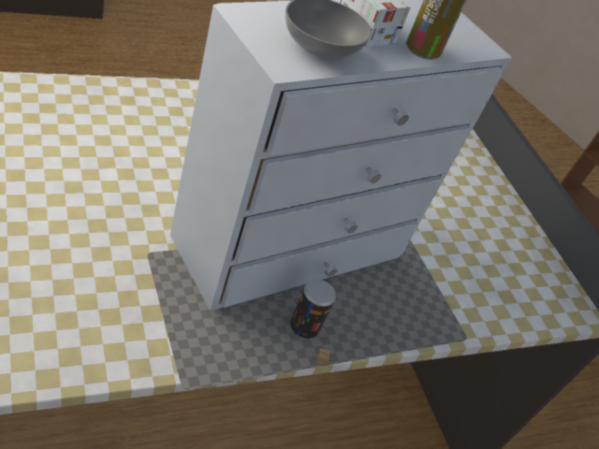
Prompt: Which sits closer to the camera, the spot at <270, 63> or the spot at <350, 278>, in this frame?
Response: Pretty sure it's the spot at <270, 63>.

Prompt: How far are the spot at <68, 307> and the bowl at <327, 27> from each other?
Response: roughly 0.72m

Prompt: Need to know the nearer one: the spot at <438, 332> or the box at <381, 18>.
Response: The closer one is the box at <381, 18>.

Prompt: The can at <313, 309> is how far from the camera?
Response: 1.34m from the camera.

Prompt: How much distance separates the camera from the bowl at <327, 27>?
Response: Its depth is about 1.14m.

